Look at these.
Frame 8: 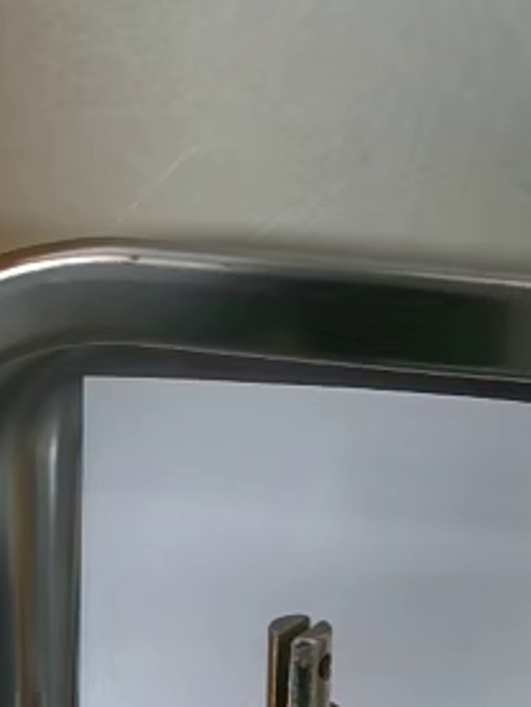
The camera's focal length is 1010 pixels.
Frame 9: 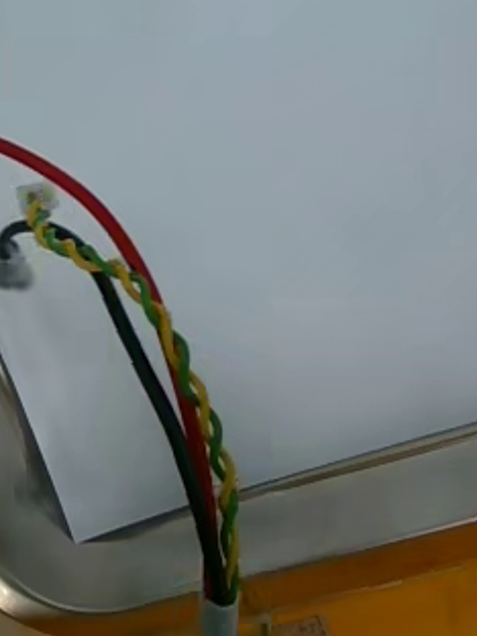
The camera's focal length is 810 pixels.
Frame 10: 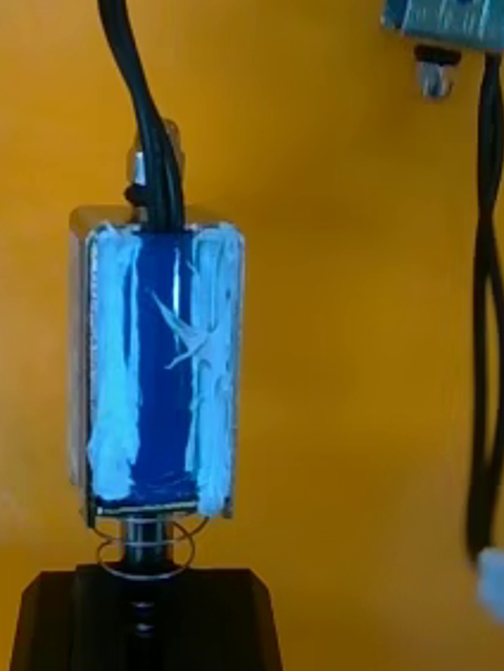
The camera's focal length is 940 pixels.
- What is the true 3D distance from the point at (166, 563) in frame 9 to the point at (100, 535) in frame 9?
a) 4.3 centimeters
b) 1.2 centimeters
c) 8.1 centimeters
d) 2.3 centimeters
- d)
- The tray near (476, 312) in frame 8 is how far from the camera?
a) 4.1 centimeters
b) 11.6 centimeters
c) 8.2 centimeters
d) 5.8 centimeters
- b)
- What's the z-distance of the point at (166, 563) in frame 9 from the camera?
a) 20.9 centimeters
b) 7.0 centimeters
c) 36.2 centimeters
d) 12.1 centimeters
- a)
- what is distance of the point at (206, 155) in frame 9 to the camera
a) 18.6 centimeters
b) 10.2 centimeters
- a)
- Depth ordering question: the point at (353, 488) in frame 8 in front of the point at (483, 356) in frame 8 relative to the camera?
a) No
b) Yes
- a)
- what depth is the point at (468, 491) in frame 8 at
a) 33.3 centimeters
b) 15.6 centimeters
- b)
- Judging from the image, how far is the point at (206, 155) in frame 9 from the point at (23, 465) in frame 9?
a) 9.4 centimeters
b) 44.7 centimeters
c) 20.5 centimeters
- a)
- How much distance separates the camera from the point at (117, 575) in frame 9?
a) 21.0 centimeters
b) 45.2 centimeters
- a)
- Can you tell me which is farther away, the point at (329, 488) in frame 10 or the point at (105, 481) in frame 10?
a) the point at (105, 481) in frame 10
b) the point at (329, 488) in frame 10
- b)
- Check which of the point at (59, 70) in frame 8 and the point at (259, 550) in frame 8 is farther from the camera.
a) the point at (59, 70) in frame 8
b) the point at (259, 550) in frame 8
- b)
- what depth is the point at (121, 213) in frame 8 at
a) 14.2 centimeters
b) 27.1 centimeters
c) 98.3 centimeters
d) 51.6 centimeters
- a)
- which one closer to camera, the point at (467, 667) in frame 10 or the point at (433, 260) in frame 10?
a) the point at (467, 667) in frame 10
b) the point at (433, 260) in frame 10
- b)
